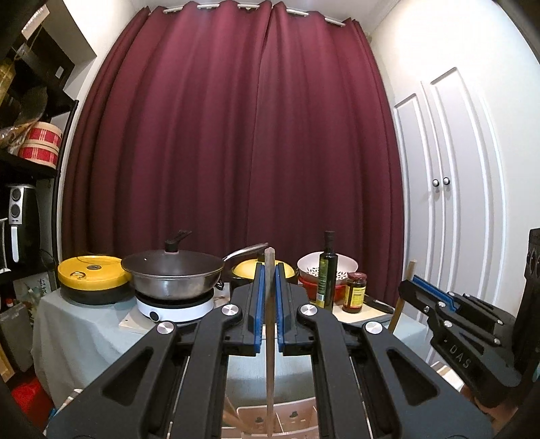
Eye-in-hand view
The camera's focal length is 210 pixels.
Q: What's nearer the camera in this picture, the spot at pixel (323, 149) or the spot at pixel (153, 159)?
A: spot at pixel (153, 159)
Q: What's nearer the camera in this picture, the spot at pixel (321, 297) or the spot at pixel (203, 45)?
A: spot at pixel (321, 297)
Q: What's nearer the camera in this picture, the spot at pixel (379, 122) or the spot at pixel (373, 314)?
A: spot at pixel (373, 314)
